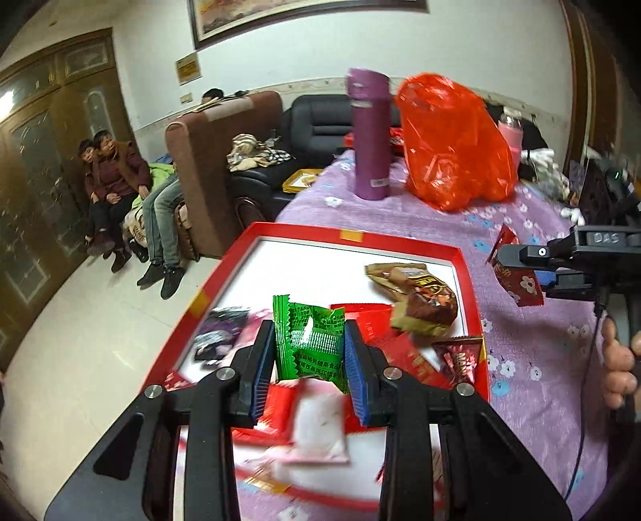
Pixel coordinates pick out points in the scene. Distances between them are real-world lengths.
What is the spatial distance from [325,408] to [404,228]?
0.884 feet

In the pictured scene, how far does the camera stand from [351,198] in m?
0.41

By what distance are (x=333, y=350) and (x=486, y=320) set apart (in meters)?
0.21

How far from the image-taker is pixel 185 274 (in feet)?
5.02

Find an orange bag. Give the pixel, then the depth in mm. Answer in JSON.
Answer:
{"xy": [452, 144], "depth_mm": 334}

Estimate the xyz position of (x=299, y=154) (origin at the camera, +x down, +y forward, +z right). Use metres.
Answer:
(-0.727, 1.543, -0.062)

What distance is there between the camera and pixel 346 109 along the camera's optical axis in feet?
4.56

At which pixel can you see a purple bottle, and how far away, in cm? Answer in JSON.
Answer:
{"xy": [370, 152], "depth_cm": 36.5}

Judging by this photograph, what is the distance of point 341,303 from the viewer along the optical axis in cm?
22.8

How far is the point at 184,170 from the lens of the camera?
1.16 metres

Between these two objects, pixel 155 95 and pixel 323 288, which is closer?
pixel 323 288

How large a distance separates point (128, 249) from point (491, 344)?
95.80 inches

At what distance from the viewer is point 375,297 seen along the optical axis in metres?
0.25

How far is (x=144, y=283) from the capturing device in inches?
58.19

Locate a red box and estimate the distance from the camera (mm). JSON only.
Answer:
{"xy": [466, 280], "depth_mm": 225}

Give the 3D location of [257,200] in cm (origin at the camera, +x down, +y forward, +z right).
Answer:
(-35.1, 133.7, -28.6)

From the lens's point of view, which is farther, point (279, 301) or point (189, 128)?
point (189, 128)

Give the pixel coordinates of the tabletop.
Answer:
(533, 353)

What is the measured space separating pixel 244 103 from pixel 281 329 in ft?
5.31

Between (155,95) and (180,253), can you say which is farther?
(155,95)

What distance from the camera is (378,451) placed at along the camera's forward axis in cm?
13.5
